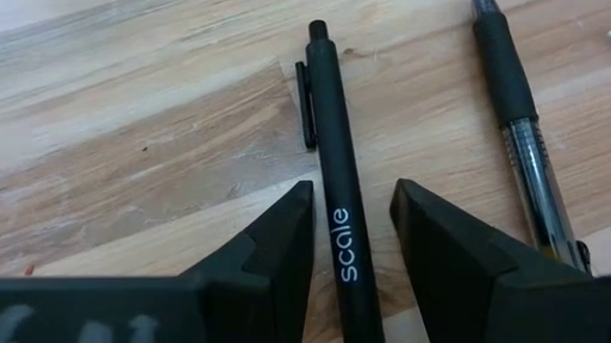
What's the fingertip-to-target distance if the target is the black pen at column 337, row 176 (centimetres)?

1.1 centimetres.

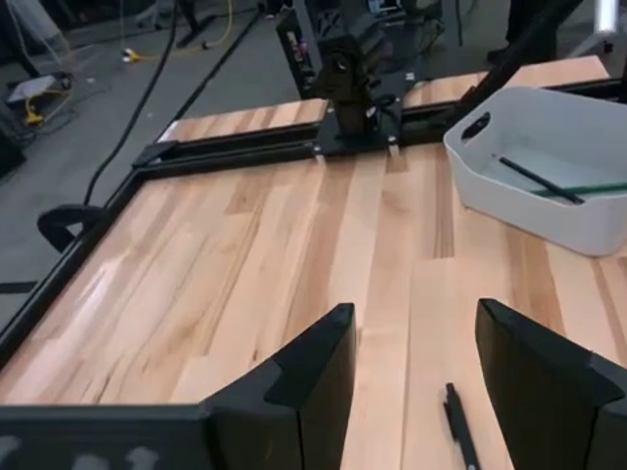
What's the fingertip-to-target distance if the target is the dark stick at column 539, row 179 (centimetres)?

41.9 centimetres.

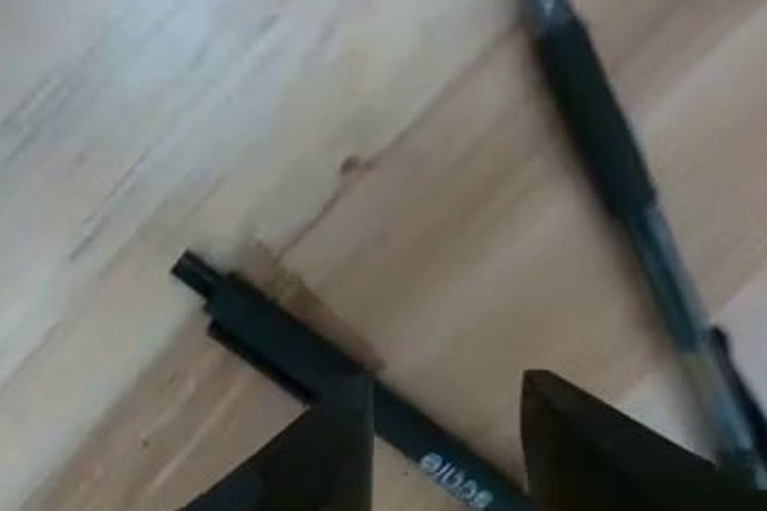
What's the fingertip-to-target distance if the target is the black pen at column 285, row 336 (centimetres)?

4.3 centimetres.

